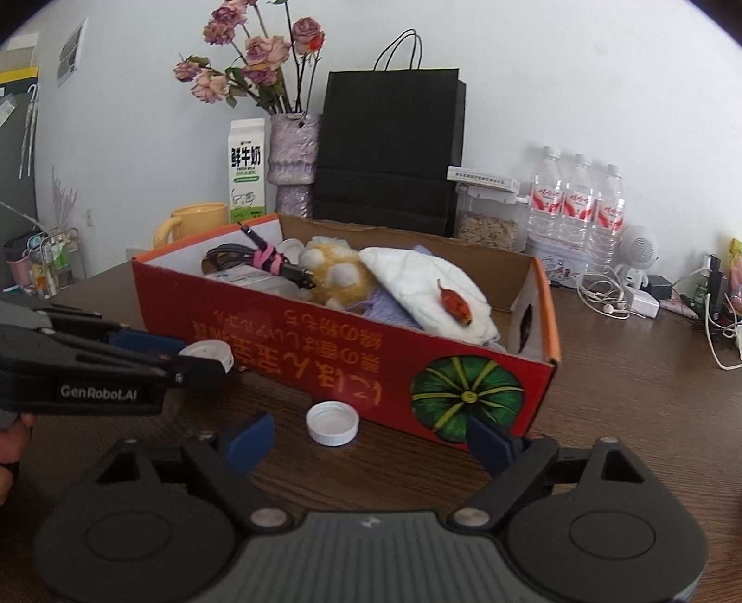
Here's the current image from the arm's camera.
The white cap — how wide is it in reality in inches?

1.2

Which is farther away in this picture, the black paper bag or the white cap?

black paper bag

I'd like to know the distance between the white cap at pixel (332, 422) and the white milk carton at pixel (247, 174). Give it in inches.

22.7

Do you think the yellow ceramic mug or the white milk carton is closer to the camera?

yellow ceramic mug

